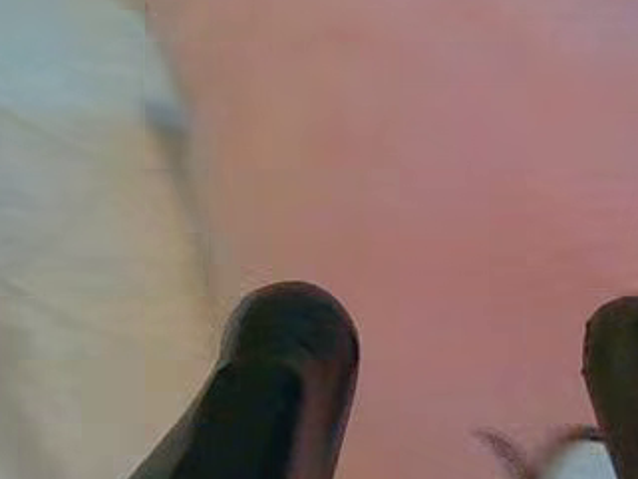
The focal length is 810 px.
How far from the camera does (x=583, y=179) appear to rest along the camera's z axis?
226 millimetres

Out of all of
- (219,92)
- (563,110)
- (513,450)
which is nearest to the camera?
(513,450)

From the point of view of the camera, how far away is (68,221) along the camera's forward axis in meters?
0.349

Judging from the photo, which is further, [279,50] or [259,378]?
[279,50]

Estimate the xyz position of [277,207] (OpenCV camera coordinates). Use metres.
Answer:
(-0.013, -0.010, 0.258)

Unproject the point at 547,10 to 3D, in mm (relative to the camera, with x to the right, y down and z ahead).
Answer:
(78, -78, 272)

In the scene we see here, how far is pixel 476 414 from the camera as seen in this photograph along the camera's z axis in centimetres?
18.7

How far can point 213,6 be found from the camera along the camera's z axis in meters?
0.329

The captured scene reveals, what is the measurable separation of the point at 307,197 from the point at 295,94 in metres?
0.045

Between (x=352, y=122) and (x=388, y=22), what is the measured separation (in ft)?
0.149

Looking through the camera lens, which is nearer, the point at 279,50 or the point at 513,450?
the point at 513,450

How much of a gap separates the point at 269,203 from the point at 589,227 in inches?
3.95

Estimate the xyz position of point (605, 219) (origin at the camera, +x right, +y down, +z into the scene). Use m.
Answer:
(0.079, -0.005, 0.219)

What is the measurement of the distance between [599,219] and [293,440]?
170 millimetres

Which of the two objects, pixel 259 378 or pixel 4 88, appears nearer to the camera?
pixel 259 378

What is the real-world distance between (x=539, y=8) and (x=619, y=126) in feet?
0.189

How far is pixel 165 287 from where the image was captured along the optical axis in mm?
334

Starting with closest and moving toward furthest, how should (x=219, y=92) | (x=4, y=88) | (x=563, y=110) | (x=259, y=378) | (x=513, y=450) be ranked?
(x=259, y=378)
(x=513, y=450)
(x=563, y=110)
(x=219, y=92)
(x=4, y=88)

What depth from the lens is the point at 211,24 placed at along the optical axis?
1.066 ft

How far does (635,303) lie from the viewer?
9.5 centimetres

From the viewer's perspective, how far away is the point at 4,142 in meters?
0.379

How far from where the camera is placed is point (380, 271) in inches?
8.74
